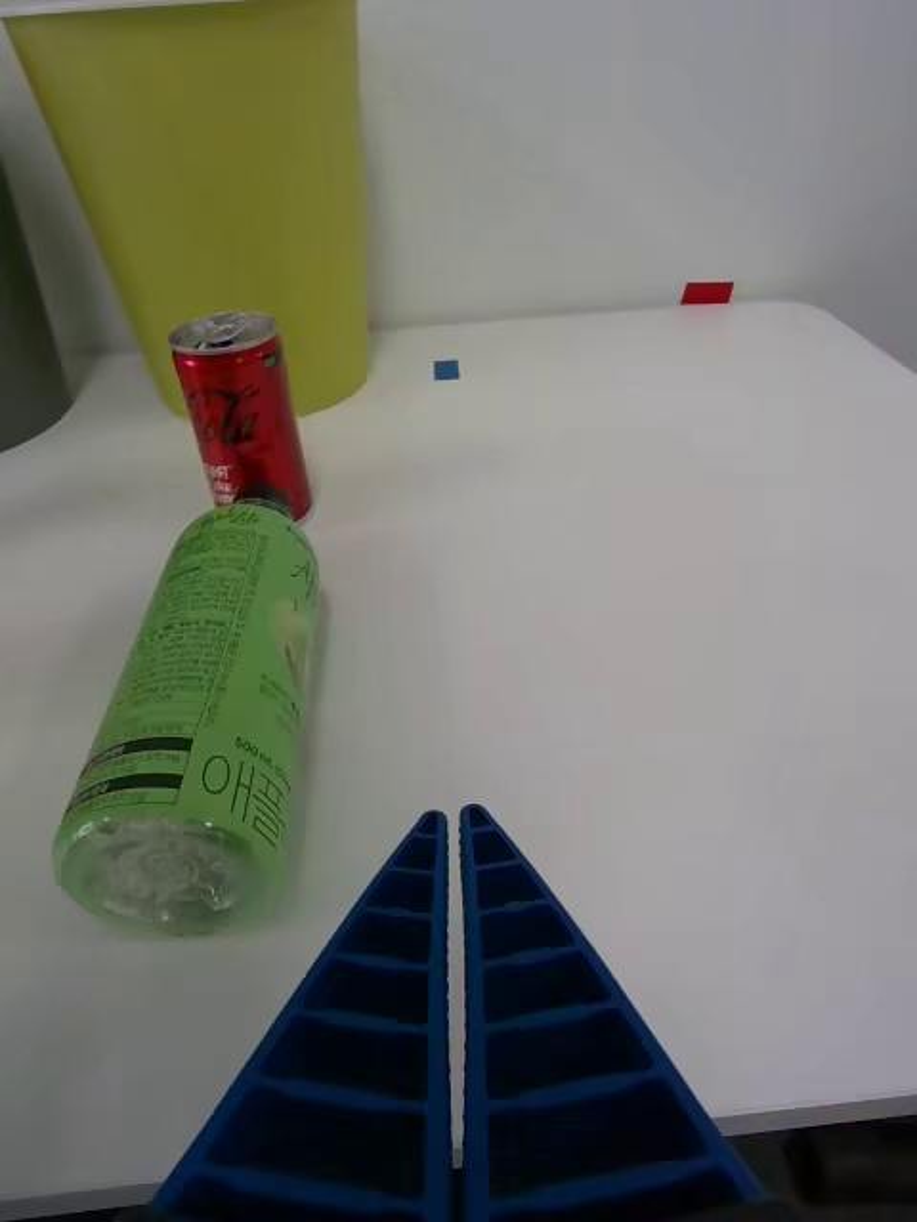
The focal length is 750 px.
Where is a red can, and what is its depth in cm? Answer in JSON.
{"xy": [237, 392], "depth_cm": 35.1}
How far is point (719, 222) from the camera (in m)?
0.620
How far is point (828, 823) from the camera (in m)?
0.253
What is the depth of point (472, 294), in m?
0.644
